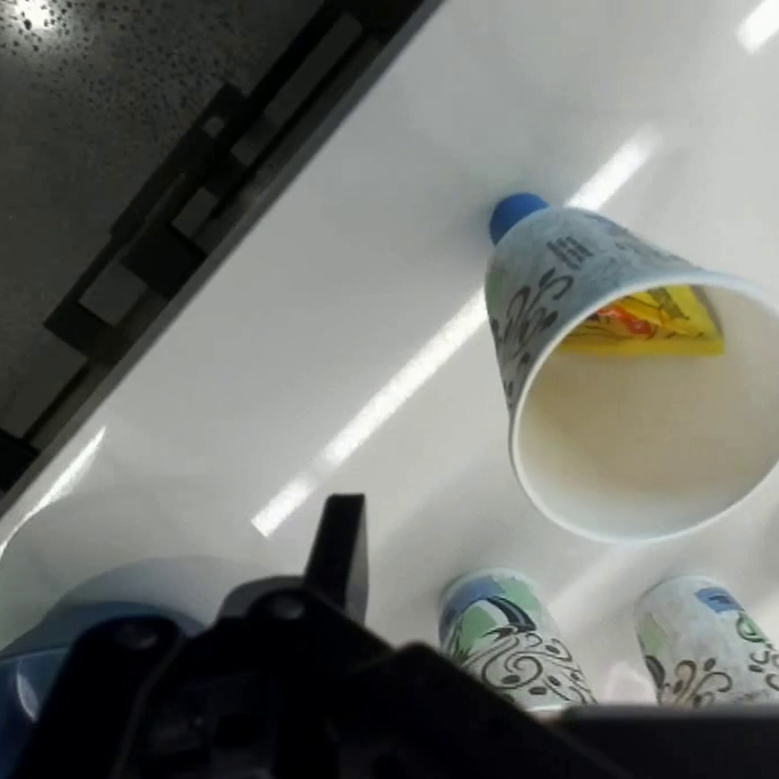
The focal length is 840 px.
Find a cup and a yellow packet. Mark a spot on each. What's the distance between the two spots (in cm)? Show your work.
Cup: pixel (648, 435), depth ≈ 28.5 cm
Yellow packet: pixel (654, 323), depth ≈ 28.3 cm
Difference across the image ≈ 3.8 cm
Depth difference = 28.5 − 28.3 = 0.2 cm
Straight-line distance = √(difference across the image² + depth difference²) = √(3.8² + 0.2²) = 3.8 cm
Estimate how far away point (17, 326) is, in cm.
123.8
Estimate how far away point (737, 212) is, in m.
0.385
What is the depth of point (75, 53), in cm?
106.5
